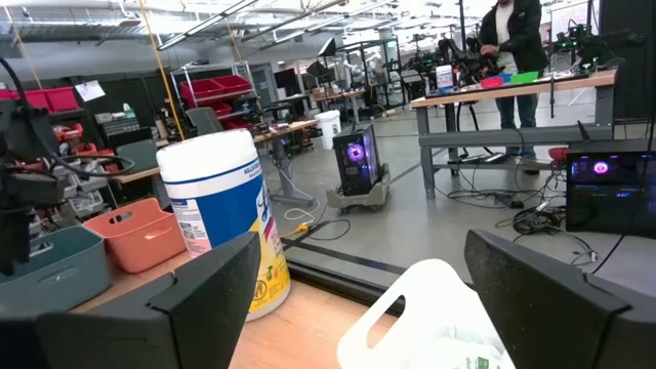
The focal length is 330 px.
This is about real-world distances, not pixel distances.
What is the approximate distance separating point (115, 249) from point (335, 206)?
1962mm

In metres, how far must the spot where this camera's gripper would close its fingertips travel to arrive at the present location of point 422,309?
0.229

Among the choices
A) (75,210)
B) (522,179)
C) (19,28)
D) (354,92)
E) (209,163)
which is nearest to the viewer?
(209,163)

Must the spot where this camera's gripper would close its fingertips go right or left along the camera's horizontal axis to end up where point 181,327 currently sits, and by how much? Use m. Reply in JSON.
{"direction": "left", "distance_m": 0.038}

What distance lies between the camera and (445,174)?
275.6 cm

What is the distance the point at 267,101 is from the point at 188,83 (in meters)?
0.952

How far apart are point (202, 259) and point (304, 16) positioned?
461.7 cm

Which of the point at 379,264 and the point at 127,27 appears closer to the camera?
the point at 379,264

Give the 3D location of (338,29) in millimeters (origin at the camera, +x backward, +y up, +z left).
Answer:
(-4453, 2110, -132)

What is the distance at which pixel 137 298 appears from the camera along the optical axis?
2.46 inches

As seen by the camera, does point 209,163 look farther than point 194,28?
No

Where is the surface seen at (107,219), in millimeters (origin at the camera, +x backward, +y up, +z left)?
(-694, -72, 468)

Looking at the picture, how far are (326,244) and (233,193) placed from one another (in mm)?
1732

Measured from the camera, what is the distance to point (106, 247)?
57.5 centimetres

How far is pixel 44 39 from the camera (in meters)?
3.191

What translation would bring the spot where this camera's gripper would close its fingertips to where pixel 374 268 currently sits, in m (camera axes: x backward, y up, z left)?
(-1.585, -0.401, -0.223)

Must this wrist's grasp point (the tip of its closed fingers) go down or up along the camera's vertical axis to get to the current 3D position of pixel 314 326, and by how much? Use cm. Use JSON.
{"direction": "down", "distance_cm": 13.9}

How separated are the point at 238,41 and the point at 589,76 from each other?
3.847m

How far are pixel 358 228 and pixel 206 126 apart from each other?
1.515 metres

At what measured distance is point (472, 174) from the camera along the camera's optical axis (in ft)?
8.610

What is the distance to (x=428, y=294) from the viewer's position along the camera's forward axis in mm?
302

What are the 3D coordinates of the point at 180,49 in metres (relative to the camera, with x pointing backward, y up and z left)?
(-3.938, 1.627, 1.770)

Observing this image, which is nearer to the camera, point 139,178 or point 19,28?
point 139,178

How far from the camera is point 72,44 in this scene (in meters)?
3.294

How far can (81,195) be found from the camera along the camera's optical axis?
5.493 ft

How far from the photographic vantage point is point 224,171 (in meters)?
0.326

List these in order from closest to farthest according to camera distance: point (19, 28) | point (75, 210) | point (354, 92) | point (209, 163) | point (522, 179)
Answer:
point (209, 163) < point (75, 210) < point (522, 179) < point (19, 28) < point (354, 92)
